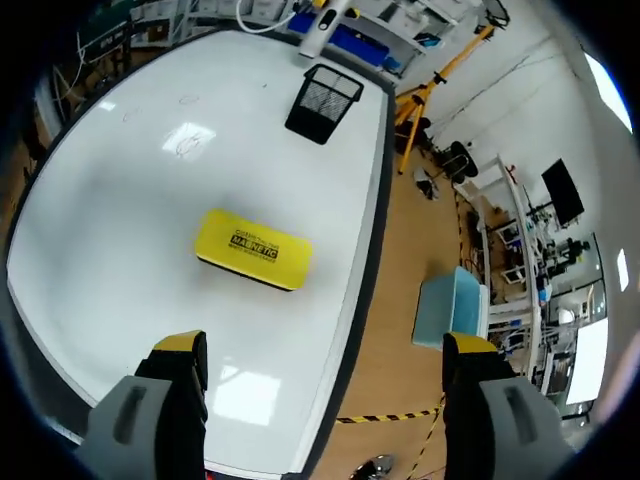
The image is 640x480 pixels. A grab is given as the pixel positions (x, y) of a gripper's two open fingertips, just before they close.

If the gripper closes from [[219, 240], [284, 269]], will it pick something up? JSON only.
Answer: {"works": false, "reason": "too_narrow"}

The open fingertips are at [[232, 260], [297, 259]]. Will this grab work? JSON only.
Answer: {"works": false, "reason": "too_narrow"}

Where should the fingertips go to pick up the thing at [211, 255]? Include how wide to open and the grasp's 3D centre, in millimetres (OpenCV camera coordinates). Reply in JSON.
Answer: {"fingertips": [[240, 289], [262, 223]], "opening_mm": 72, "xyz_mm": [-73, 10, 201]}

